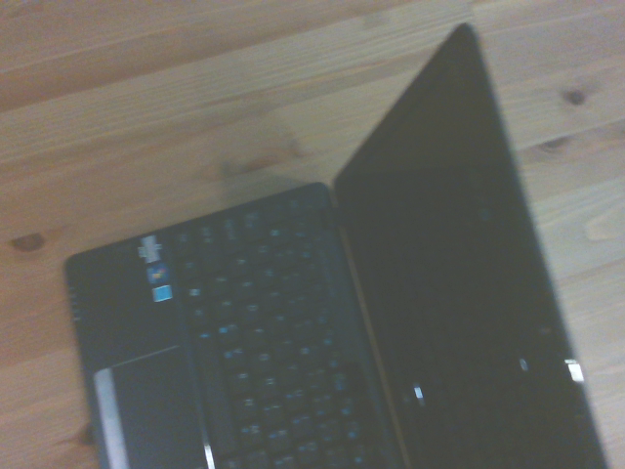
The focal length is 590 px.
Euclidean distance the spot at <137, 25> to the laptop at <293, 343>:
207 mm.
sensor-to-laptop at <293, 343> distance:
317 mm.
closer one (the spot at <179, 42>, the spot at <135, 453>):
The spot at <135, 453>.
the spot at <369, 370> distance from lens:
318 mm.
